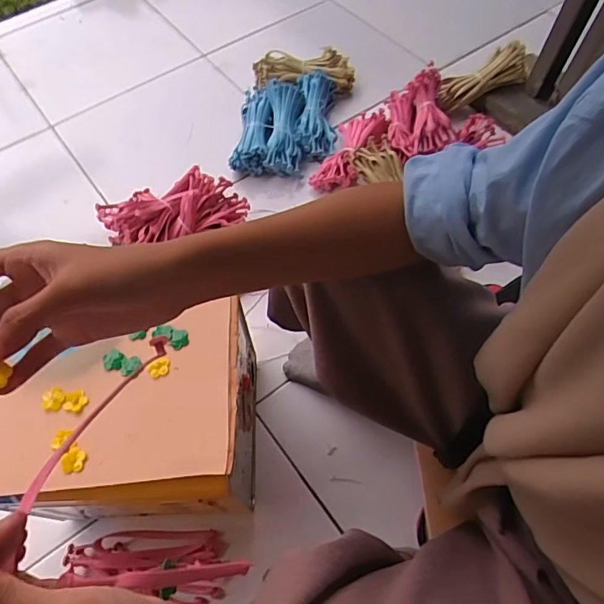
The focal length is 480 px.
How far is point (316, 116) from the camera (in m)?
0.98
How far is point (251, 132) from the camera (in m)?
0.96
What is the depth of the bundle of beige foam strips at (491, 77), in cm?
99.4
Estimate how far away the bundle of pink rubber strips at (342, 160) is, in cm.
95.7
